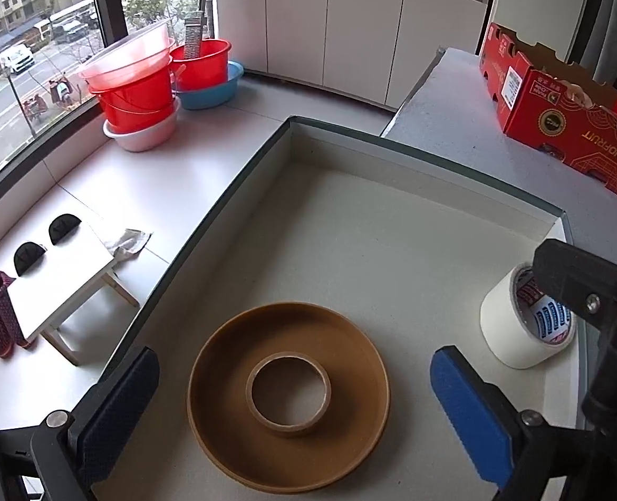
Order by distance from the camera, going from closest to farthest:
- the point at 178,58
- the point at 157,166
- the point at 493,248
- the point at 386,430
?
the point at 386,430
the point at 493,248
the point at 157,166
the point at 178,58

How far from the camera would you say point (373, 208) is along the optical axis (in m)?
0.20

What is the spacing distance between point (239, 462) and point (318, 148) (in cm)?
19.2

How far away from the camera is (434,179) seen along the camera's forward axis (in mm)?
202

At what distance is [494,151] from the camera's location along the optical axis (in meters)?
0.27

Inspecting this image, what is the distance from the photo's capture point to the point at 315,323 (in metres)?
0.14

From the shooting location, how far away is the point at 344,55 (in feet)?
3.67

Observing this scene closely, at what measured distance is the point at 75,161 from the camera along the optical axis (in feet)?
3.42

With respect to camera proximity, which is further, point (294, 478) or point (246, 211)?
point (246, 211)

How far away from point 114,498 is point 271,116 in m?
1.32

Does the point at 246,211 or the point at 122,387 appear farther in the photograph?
the point at 246,211

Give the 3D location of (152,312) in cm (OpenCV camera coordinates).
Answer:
(-6.4, 2.6, 12.1)

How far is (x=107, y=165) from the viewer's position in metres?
1.05

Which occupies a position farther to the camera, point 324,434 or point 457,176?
point 457,176

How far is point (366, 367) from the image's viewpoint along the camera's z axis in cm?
13.1

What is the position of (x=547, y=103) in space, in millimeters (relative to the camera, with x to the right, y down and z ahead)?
(249, -152, 242)

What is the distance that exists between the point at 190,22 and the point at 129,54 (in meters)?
0.42

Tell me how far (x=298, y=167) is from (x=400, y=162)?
0.07 meters

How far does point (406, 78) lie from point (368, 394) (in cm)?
123.3

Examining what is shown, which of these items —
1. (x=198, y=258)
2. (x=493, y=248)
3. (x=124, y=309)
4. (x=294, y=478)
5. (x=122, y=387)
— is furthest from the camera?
(x=124, y=309)

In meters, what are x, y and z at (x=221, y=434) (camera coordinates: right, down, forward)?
(-0.034, 0.073, 0.110)

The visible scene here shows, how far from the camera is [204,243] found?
0.15m

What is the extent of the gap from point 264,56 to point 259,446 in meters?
1.53
